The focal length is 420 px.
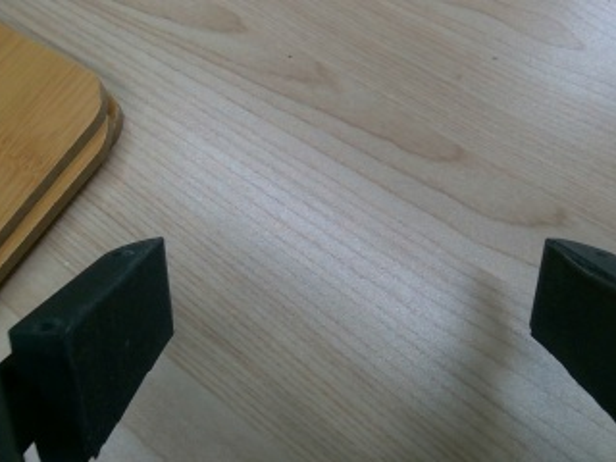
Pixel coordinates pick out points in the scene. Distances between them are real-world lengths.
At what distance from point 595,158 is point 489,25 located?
55 mm

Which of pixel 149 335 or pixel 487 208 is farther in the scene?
pixel 487 208

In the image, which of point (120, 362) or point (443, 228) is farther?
point (443, 228)

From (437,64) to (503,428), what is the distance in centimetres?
10.7

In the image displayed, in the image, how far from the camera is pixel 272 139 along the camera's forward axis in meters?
0.13

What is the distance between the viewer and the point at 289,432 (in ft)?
0.34

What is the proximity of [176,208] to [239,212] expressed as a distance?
1.8 centimetres

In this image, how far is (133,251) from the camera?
0.08m

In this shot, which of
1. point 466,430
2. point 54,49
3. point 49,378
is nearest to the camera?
point 49,378

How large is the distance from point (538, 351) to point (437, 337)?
26mm

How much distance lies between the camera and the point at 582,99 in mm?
127

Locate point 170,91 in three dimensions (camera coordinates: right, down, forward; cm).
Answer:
(-4.4, -4.4, 13.4)

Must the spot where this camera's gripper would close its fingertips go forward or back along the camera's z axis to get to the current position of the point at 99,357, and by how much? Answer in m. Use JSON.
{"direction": "back", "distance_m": 0.048}

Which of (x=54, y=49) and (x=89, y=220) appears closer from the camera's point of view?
(x=89, y=220)

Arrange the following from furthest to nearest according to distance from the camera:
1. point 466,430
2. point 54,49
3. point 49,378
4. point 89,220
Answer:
1. point 54,49
2. point 89,220
3. point 466,430
4. point 49,378

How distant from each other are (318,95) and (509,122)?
0.06 m

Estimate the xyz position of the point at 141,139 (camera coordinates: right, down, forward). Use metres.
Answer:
(-0.051, -0.028, 0.129)

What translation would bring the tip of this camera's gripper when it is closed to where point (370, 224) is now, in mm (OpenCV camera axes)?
(6, -8, 6)

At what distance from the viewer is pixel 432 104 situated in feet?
0.42

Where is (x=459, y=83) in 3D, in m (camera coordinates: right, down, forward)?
(0.048, -0.047, 0.131)

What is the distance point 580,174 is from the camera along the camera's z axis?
0.393 ft

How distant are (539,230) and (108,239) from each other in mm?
121

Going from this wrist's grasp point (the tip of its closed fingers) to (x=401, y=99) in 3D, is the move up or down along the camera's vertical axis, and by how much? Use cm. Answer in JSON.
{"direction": "up", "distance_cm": 4.8}

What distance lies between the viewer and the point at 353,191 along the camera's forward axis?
121 millimetres

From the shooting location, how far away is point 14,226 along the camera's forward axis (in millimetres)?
115

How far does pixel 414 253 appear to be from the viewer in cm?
11.5

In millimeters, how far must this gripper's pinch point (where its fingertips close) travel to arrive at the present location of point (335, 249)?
5
